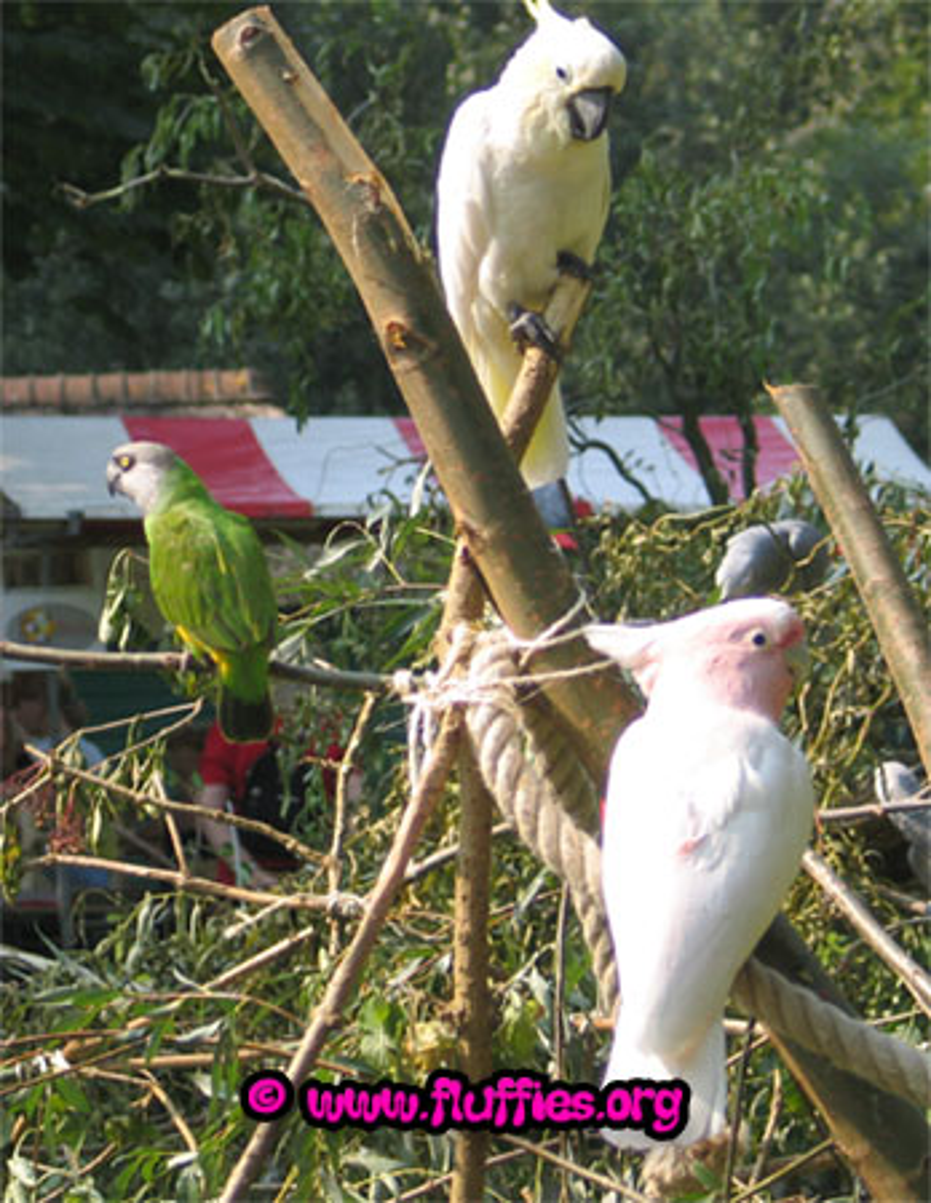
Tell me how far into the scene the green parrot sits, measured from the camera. roughly 2.18 m
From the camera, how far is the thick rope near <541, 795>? roughly 1.58 m
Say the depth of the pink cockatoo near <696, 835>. roughly 1.40 m
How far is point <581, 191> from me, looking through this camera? roughly 2.38 m
